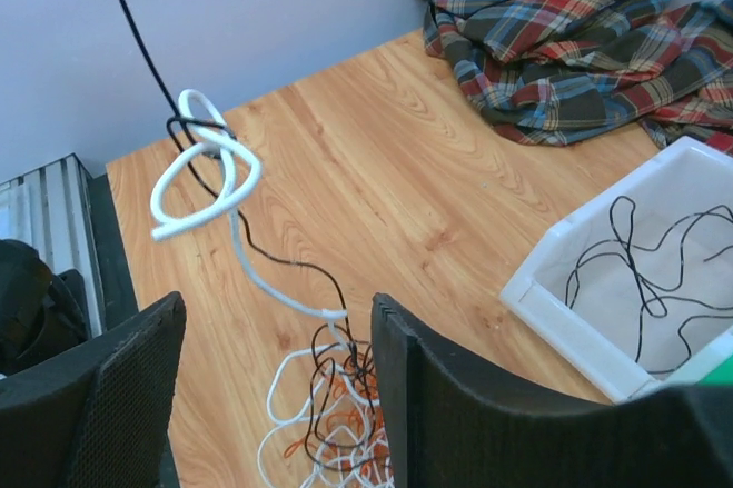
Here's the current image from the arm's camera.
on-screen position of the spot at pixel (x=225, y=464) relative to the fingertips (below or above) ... below
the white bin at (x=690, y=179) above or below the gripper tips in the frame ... above
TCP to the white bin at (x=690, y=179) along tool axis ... 7.4 inches
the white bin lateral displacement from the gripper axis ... 11.9 inches to the right
